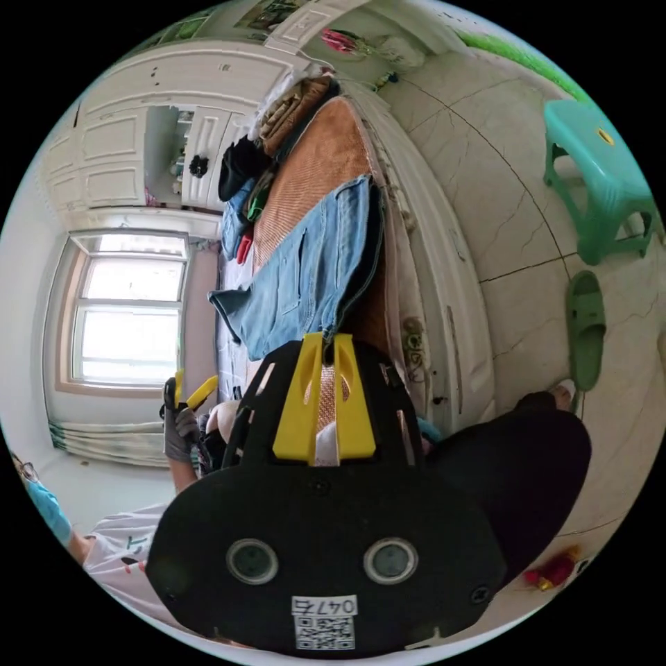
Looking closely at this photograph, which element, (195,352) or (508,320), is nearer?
(508,320)

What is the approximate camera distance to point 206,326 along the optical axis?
186.3 cm

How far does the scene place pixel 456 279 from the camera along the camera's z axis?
0.333 m

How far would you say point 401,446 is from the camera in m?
0.061

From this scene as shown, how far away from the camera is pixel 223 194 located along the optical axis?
628 millimetres

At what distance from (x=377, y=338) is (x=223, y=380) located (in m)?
1.691

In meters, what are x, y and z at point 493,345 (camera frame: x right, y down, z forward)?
(0.474, 0.018, 0.479)

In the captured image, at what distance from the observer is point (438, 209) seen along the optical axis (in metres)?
0.372

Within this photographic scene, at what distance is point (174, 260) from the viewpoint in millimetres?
1657

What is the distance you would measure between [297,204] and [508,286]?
0.635 meters

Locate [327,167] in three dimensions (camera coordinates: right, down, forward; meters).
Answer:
(-0.020, -0.353, 0.310)

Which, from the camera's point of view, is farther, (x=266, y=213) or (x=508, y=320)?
(x=266, y=213)

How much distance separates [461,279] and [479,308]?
0.480ft

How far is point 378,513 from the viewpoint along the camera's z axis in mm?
38

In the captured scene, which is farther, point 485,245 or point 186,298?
point 186,298

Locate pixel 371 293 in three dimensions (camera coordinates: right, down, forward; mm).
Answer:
(37, -49, 203)

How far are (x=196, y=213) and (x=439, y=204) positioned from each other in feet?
6.470

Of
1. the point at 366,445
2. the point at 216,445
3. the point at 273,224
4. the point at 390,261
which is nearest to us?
the point at 366,445

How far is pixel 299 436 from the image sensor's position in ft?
0.211

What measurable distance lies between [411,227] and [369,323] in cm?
14.5

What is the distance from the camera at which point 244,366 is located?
742 mm

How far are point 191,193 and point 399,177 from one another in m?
1.864

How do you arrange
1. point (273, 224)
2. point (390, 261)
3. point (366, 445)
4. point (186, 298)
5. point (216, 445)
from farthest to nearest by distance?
point (186, 298)
point (273, 224)
point (216, 445)
point (390, 261)
point (366, 445)
